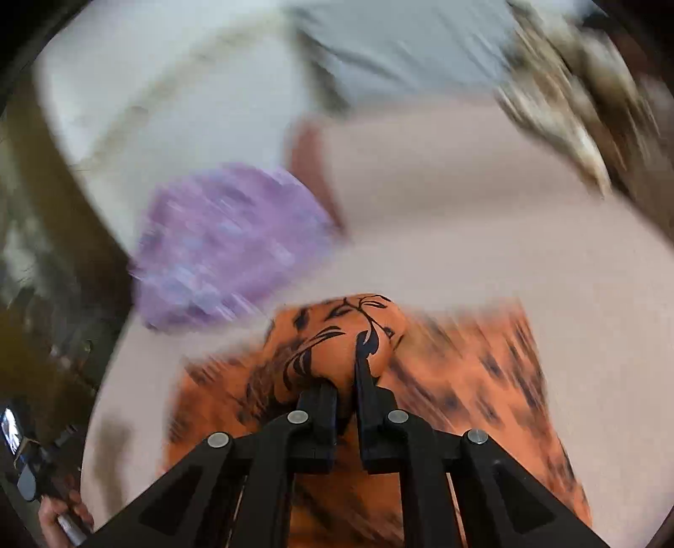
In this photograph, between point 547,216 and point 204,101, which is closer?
point 547,216

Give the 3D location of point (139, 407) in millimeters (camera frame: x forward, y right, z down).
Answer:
(318, -348, 190)

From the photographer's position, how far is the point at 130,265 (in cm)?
83.5

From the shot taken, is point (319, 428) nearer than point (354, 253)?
Yes

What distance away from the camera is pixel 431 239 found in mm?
409

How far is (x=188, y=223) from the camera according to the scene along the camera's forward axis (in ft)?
1.661

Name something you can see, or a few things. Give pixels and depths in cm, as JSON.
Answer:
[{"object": "pinkish quilted bed", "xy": [464, 211], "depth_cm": 44.8}, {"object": "crumpled purple floral garment", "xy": [228, 253], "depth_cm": 39.7}]

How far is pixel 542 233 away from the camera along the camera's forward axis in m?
0.336

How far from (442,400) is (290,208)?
39.8 centimetres

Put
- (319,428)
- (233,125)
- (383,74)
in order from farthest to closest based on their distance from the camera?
(233,125)
(383,74)
(319,428)

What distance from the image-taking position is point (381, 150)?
1.387 feet

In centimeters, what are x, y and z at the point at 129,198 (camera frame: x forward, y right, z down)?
(74.6, -87.0, -40.4)

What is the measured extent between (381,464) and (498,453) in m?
0.037

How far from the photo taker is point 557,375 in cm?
19.2

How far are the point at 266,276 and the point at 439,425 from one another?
345 mm

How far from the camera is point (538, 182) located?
1.266 ft

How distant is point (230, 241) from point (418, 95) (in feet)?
1.660

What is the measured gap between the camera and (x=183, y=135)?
0.603 m
